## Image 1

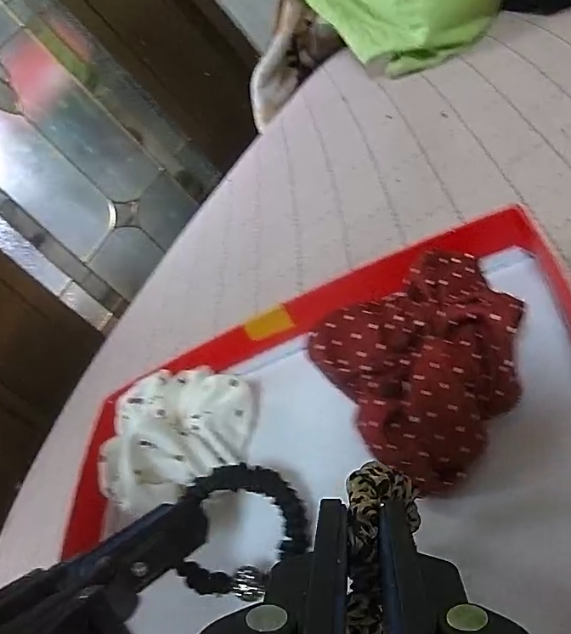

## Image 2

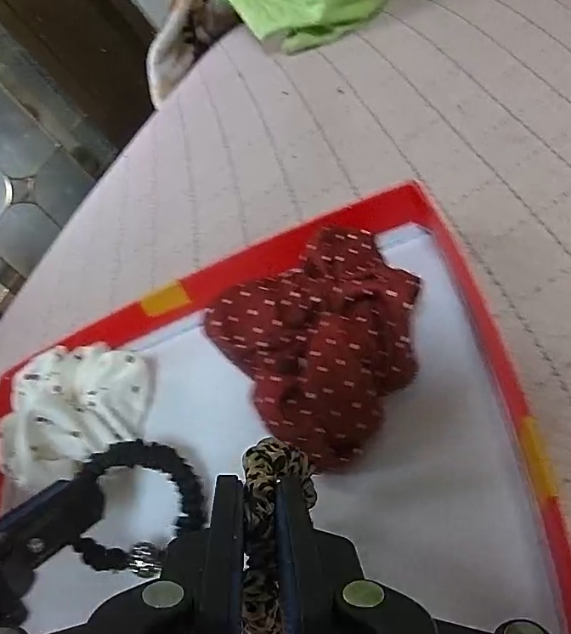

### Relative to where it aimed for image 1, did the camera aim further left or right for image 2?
right

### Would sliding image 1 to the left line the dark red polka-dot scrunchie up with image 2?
yes

